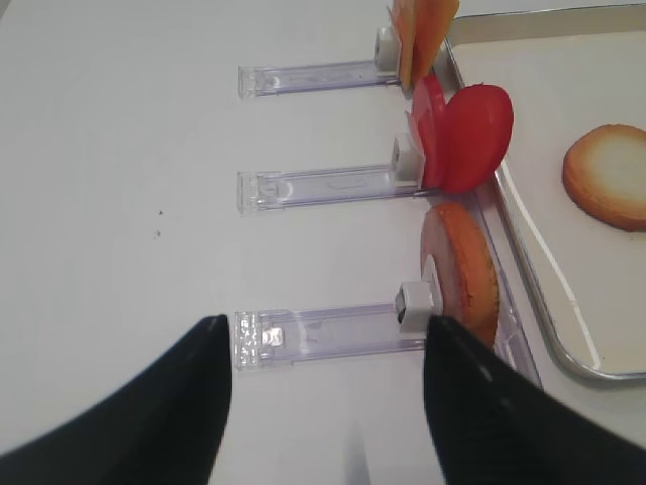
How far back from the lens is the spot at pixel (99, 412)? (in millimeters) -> 75
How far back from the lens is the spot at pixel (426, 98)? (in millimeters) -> 328
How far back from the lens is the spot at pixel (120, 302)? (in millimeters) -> 342
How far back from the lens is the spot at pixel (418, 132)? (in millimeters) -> 341
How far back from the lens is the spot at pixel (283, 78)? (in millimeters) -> 457
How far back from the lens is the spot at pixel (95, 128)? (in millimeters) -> 435
